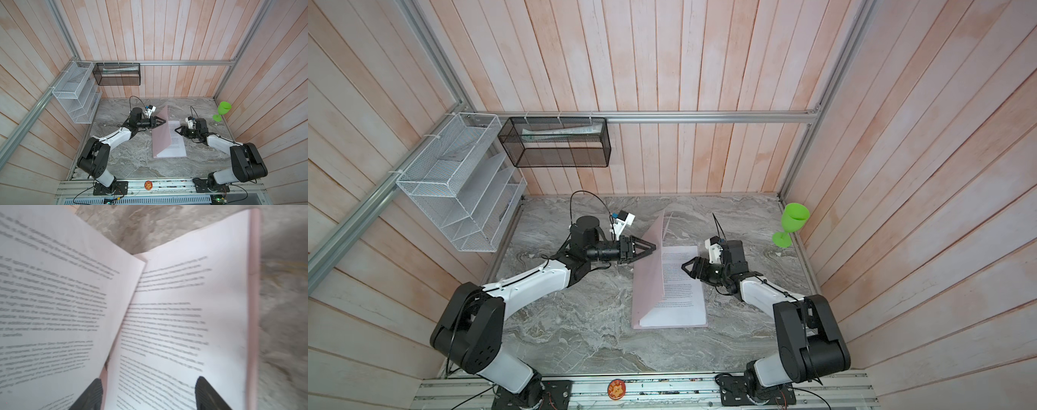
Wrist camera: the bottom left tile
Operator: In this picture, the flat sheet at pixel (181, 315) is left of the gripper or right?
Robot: Right
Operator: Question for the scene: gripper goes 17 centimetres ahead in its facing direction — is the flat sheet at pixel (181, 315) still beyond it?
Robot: No
